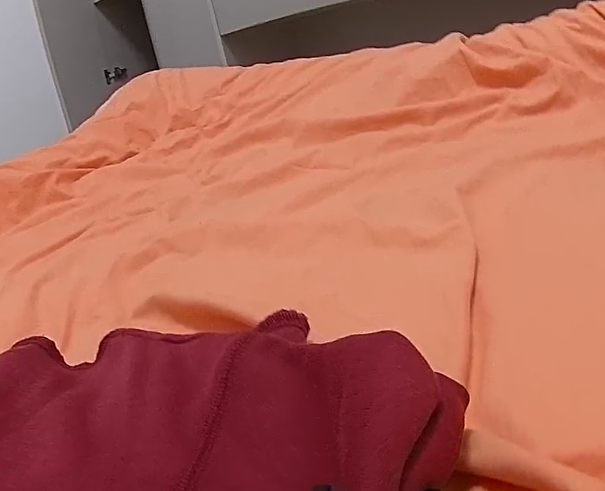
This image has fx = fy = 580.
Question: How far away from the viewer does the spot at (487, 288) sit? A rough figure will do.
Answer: 30 cm.

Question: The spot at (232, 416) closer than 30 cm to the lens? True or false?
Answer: True.

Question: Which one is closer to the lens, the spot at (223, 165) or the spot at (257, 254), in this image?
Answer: The spot at (257, 254).

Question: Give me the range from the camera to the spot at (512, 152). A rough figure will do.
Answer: 50 cm.

